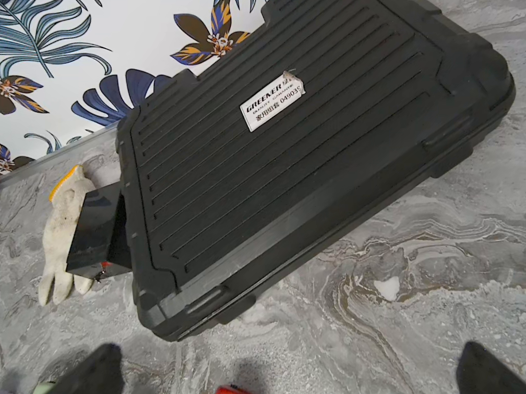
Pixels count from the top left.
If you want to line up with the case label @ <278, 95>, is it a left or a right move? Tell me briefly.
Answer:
Left, no doubt.
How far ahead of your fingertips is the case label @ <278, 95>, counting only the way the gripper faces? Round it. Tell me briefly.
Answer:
27 cm or so.
